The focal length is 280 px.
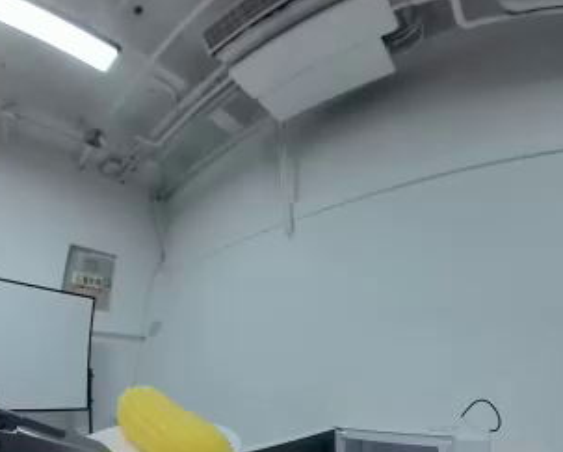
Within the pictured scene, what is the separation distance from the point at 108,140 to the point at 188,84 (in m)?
0.77

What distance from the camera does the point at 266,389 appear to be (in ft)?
4.65

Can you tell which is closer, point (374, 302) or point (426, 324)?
point (426, 324)

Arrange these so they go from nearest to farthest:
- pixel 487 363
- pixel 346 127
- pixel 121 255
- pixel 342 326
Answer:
pixel 487 363
pixel 342 326
pixel 346 127
pixel 121 255

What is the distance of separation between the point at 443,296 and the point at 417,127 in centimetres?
97.4

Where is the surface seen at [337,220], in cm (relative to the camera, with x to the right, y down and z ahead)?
(30.6, -3.7, 157.8)

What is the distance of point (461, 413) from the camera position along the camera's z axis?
762 millimetres

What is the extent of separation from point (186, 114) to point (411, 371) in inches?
89.90

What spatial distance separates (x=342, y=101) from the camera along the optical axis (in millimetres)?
1994

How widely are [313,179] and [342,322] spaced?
944mm

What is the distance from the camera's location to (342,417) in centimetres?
107.5

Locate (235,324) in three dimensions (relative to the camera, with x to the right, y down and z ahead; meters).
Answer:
(-0.321, 0.629, 1.776)

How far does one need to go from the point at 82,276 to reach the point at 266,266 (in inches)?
66.79

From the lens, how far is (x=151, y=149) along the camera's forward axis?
253.9 centimetres

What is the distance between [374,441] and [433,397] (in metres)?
0.55

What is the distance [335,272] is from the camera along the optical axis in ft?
4.73

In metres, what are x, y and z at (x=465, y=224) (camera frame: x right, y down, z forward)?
(0.806, -0.052, 1.115)

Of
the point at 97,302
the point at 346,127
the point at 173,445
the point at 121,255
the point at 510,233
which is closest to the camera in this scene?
the point at 173,445

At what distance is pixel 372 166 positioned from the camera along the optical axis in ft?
5.19

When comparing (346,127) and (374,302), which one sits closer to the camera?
(374,302)

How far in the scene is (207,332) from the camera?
193.7cm

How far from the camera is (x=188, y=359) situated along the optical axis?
1.97m

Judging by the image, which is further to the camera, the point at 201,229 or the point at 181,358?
the point at 201,229
